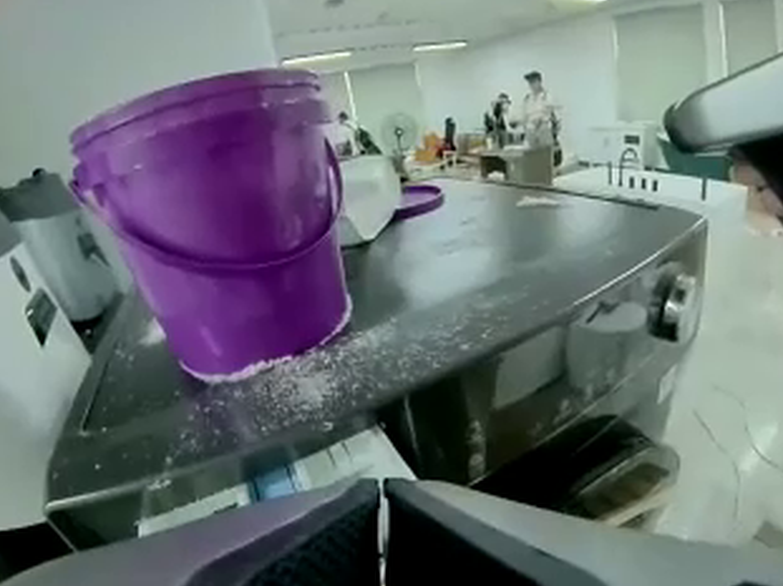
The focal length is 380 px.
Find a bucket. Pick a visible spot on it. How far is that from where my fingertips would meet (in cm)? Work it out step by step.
Where the fingertips would meet: pixel (395, 470), depth ≈ 11.0 cm
Bucket: pixel (222, 235), depth ≈ 18.7 cm
Ahead = object depth - fingertip depth = 18.7 - 11.0 = 7.7 cm
Right of the fingertips ≈ -8.4 cm
Down from the fingertips ≈ -8.5 cm
Straight-line distance = √(ahead² + right² + down²) = √(7.7² + (-8.4)² + (-8.5)²) = 14.2 cm
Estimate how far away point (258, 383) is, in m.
0.215
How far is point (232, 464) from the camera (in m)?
0.170
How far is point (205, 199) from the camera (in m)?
0.177
